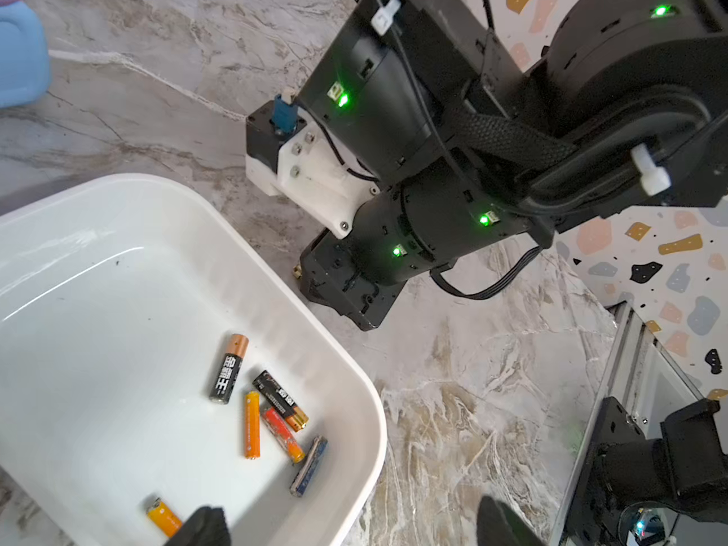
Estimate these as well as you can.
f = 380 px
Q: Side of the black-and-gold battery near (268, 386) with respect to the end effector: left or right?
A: left
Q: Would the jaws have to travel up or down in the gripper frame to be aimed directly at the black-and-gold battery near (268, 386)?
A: down
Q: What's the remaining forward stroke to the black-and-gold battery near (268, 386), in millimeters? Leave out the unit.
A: 167
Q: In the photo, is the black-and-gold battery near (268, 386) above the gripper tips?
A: yes
